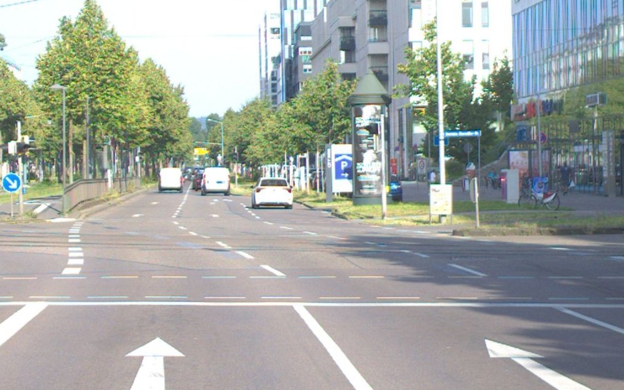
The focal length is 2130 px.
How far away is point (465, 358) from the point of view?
17.9 metres

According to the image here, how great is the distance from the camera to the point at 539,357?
1791cm

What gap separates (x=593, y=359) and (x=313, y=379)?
3.09 m

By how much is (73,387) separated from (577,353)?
5.35 m

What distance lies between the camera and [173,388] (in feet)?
49.6

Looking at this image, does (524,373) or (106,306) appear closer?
(524,373)

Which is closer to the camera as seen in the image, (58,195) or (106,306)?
(106,306)

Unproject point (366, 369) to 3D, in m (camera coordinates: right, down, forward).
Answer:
(0.43, 1.36, 16.79)

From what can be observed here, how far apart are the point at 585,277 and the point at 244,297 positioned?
656 centimetres

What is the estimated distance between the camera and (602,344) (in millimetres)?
19368

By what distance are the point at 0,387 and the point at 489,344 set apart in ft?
18.8

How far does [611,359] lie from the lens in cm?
1781

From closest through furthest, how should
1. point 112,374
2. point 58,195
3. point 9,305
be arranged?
point 112,374
point 9,305
point 58,195

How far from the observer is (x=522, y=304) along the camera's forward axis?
2512 cm

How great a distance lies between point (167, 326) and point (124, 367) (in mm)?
4408

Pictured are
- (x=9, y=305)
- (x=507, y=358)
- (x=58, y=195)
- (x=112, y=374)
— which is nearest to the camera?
(x=112, y=374)

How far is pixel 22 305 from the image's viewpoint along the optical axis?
2435 cm

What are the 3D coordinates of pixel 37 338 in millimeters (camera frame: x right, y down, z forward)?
(-2502, 1296, 19386)

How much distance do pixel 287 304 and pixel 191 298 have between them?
135 centimetres

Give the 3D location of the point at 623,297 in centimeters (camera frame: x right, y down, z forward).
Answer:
(387, 127, 2658)

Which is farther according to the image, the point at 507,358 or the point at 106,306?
the point at 106,306

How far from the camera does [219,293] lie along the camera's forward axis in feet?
88.1

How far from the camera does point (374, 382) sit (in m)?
15.6
